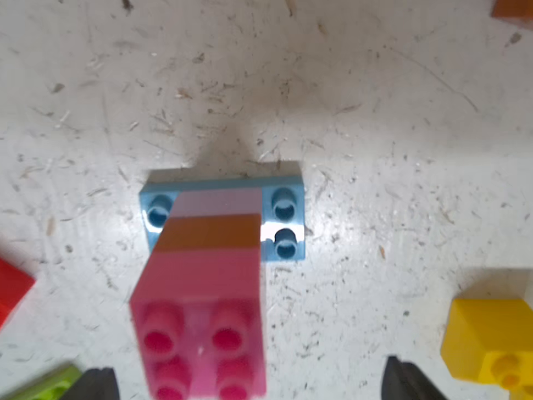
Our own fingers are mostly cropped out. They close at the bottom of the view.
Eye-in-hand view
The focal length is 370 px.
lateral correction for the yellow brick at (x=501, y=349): right
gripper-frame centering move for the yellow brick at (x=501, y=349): right by 10 centimeters, then down by 3 centimeters
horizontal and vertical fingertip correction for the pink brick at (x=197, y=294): left by 1 centimeter; up by 3 centimeters
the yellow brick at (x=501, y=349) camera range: 14 centimeters
